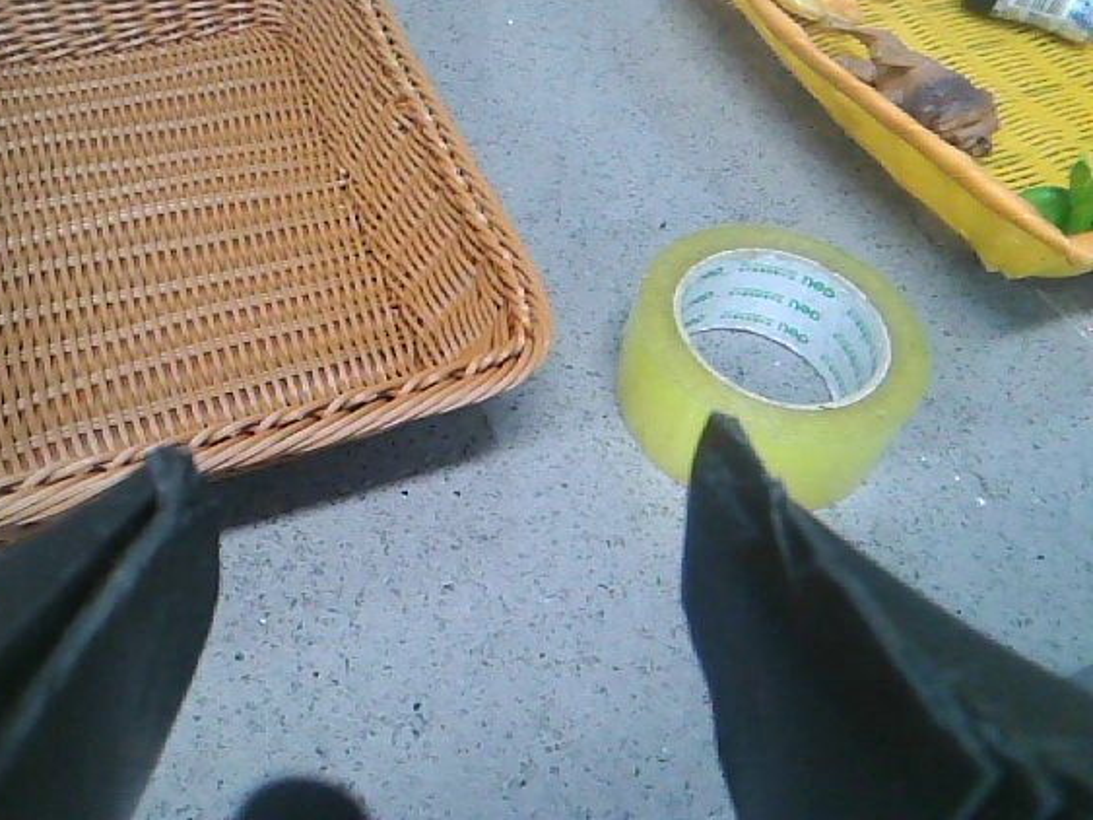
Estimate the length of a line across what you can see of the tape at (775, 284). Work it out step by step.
Actual size ≈ 10.7 cm
Edge pixels: (626, 332), (923, 396)
Apparent size = √((923 - 626)² + (396 - 332)²) = 304 px
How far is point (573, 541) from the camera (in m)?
0.35
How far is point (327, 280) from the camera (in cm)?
40.6
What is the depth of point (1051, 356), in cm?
42.5
